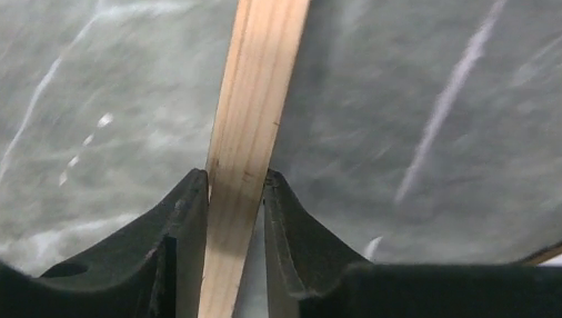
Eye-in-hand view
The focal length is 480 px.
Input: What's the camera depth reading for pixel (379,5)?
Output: The camera is separated from pixel (379,5) by 13.7 centimeters.
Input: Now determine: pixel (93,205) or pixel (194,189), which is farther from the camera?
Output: Of pixel (93,205) and pixel (194,189), the one with the larger depth is pixel (93,205).
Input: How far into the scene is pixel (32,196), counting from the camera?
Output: The z-distance from the camera to pixel (32,196) is 17.4 centimeters.
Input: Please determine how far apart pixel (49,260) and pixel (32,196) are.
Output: Pixel (32,196) lies at a distance from pixel (49,260) of about 2.9 centimeters.
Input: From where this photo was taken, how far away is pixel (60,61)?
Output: Looking through the camera, pixel (60,61) is about 15.1 centimeters away.
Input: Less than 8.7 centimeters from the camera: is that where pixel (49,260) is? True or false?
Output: False.
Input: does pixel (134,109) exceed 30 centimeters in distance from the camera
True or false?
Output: False.
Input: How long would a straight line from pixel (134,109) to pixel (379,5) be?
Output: Pixel (379,5) lies at a distance from pixel (134,109) of about 8.4 centimeters.
